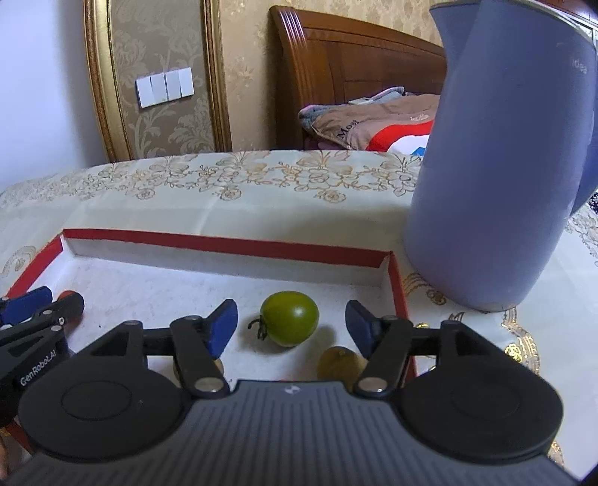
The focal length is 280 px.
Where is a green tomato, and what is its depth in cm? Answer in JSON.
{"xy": [289, 316], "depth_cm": 15.6}
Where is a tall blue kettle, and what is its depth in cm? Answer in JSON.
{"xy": [499, 186], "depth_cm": 14.5}
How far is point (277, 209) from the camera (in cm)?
30.1
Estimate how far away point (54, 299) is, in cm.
19.4
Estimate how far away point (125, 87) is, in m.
0.607
